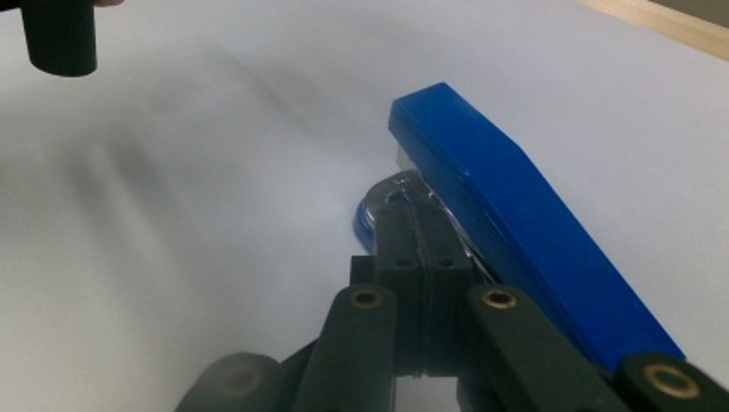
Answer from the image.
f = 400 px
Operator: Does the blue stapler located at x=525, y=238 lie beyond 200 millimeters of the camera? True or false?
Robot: False.
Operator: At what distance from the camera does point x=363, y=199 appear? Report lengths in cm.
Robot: 17 centimeters from the camera.
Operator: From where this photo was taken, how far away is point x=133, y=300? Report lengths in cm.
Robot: 15 centimeters.
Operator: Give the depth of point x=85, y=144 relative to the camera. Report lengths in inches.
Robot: Point x=85, y=144 sits about 8 inches away.
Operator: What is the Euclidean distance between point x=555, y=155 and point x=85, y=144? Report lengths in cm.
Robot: 25 centimeters
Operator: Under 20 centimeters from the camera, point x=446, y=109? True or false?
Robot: True.
